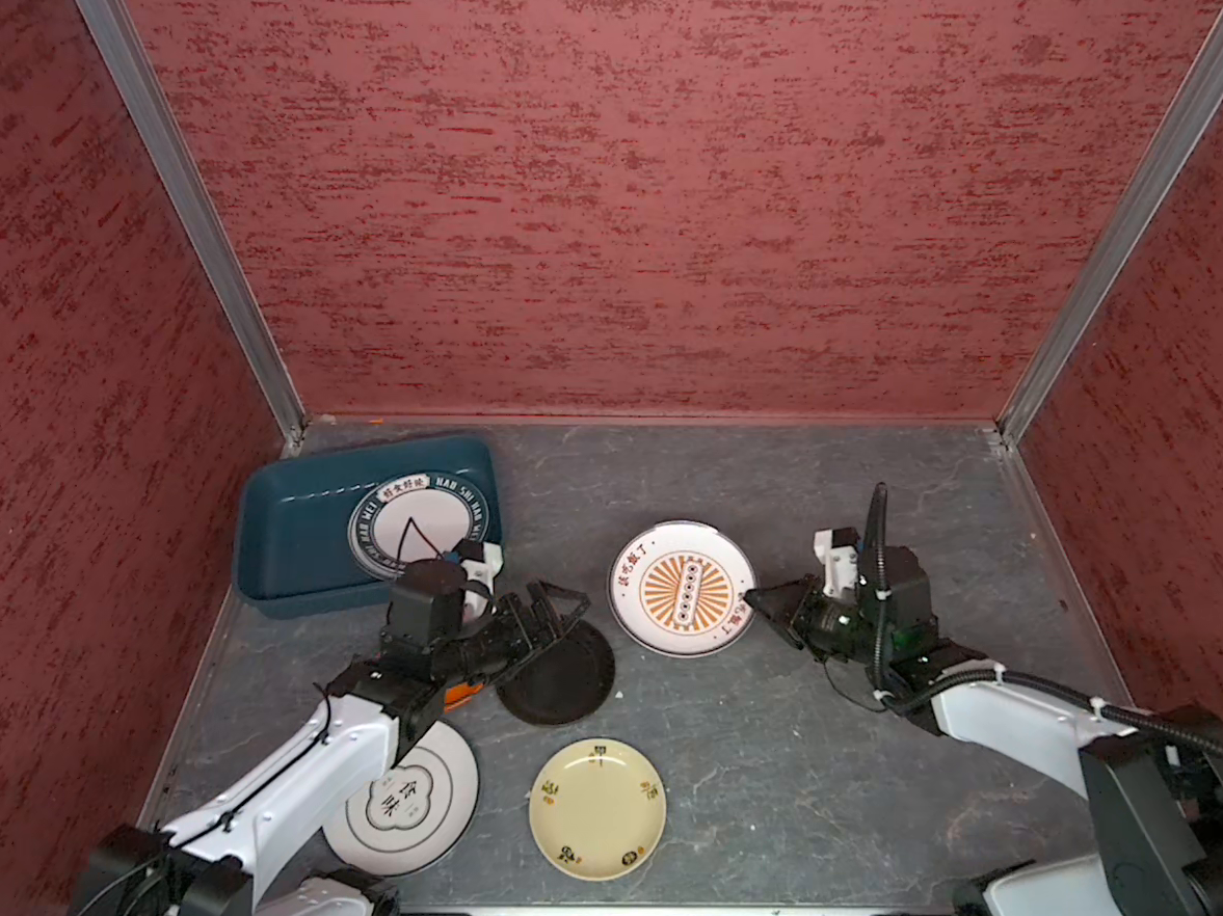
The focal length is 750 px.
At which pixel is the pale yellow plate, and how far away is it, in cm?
(599, 807), 84.7 cm
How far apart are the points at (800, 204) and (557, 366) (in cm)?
43.5
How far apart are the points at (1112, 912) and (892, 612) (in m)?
0.28
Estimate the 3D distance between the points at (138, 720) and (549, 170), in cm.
82.1
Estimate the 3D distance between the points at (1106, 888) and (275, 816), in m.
0.54
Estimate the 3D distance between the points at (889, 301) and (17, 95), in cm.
104.3
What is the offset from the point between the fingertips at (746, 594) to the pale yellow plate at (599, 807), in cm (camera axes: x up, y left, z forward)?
-23.3, 17.5, -5.1
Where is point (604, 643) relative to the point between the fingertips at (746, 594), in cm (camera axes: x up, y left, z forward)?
-7.3, 17.1, 7.5
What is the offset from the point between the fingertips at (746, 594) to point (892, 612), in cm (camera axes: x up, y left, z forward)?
1.0, -10.3, -19.6
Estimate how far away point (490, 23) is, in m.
0.82
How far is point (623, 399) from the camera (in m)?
1.25
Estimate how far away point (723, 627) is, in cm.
88.0
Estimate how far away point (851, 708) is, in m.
0.93
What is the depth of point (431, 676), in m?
0.67
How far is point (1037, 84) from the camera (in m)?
0.88
